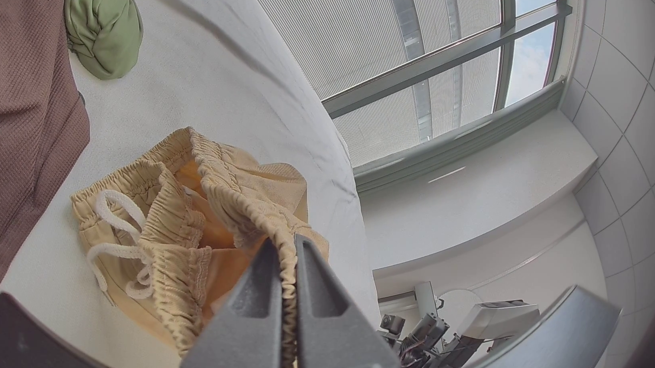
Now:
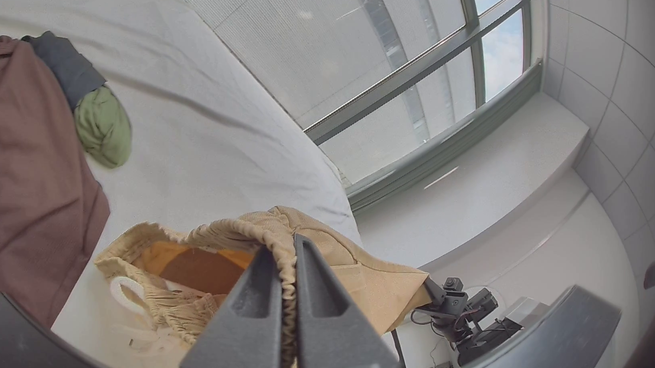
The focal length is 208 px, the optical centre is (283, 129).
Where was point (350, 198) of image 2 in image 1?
[356, 179]
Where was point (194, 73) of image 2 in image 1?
[222, 6]
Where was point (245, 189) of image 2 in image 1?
[268, 145]
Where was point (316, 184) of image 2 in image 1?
[331, 157]
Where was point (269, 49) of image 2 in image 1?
[299, 7]
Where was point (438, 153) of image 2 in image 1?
[449, 149]
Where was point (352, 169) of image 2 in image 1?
[361, 150]
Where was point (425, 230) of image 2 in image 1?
[422, 225]
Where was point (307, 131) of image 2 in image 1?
[323, 103]
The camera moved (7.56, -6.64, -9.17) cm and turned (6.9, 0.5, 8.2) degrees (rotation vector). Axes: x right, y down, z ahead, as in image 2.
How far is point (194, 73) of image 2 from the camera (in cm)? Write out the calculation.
Match in image 1: (222, 6)
Lens distortion: too large to triangulate
Depth by eye ~ 63.3 cm
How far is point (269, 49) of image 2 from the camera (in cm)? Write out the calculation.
Match in image 1: (299, 7)
Lens distortion: too large to triangulate
Depth by eye ~ 125.9 cm
